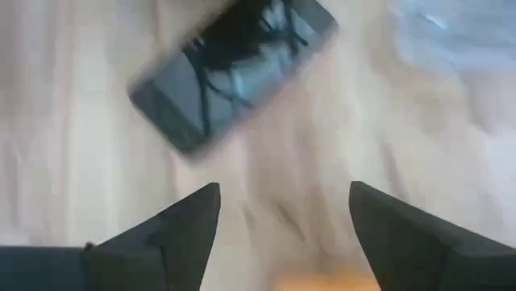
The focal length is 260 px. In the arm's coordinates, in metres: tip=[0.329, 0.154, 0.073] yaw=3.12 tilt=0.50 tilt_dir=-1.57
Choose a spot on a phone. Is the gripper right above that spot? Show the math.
Phone: pixel (234, 73)
Where the gripper would land: (275, 188)
Gap right in the picture ≈ -0.031 m
Gap up in the picture ≈ 0.083 m
Picture right, in the arm's axes = (cos(yaw), sin(yaw)) = (cos(3.12), sin(3.12)) = (-1.000, 0.022)
Picture up, in the arm's axes = (-sin(yaw), cos(yaw)) = (-0.022, -1.000)
Move = gap right × picture right + gap up × picture up = -0.031 × (-1.000, 0.022) + 0.083 × (-0.022, -1.000) = (0.029, -0.084) m
Goal = tip + move = (0.329, 0.154) + (0.029, -0.084) = (0.358, 0.070) m
Distance to move = √(0.029² + (-0.084)²) = 0.089 m
Lined up (within 0.02 m)? 0.089 ≥ 0.02, so no
